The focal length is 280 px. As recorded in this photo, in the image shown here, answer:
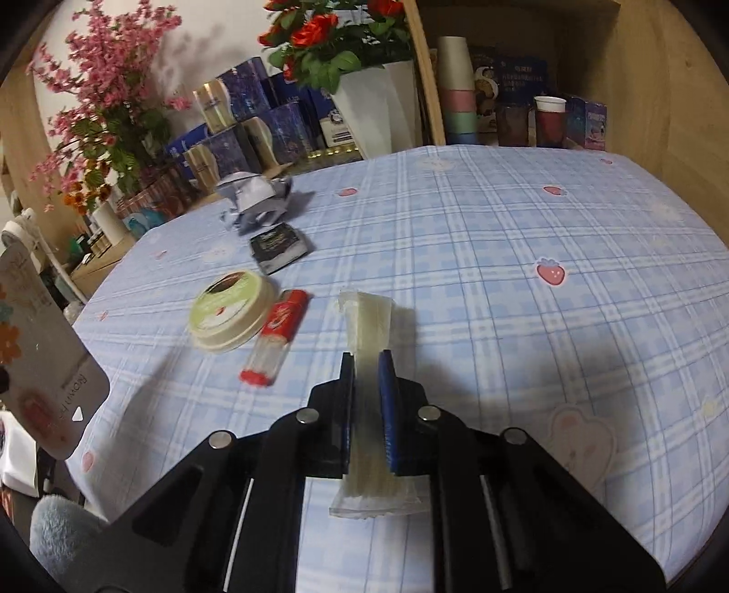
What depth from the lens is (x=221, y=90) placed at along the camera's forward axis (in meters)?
0.524

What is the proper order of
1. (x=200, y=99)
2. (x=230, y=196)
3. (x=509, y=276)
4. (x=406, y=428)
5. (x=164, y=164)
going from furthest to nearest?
(x=164, y=164)
(x=200, y=99)
(x=230, y=196)
(x=509, y=276)
(x=406, y=428)

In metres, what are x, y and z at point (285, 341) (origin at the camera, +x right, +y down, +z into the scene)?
(-0.057, 0.035, 0.193)

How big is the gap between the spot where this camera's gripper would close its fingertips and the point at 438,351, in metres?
0.055

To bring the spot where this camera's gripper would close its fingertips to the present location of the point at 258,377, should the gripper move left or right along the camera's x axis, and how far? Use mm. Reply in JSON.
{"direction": "left", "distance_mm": 71}

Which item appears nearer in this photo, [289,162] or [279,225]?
[279,225]

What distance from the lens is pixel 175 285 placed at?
311 mm

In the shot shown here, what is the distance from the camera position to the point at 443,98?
0.394m

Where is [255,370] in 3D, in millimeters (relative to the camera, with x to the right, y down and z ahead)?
(-74, 52, 174)

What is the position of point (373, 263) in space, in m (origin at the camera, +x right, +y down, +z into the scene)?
(0.007, -0.024, 0.238)

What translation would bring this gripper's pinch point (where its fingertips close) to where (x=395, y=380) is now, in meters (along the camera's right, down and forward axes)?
(0.010, -0.005, -0.031)

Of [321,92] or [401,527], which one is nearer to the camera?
[401,527]

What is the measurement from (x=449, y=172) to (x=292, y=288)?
25.9cm

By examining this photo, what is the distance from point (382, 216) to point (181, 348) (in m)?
0.245

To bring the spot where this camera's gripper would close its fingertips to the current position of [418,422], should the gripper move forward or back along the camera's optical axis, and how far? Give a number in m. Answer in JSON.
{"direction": "back", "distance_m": 0.052}

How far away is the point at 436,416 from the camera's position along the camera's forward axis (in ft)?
0.257

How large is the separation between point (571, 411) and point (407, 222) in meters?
0.221

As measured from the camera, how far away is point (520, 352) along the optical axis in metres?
0.147

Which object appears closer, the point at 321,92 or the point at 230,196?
the point at 230,196

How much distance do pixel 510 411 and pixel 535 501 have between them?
9.1 centimetres

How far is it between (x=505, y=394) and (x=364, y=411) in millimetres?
82

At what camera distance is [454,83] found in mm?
367

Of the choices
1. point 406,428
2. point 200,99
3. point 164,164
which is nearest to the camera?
point 406,428

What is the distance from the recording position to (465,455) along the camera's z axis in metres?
0.061

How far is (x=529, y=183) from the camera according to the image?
288 millimetres

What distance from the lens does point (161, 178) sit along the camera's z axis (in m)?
0.609

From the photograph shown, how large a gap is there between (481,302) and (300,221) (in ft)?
0.795
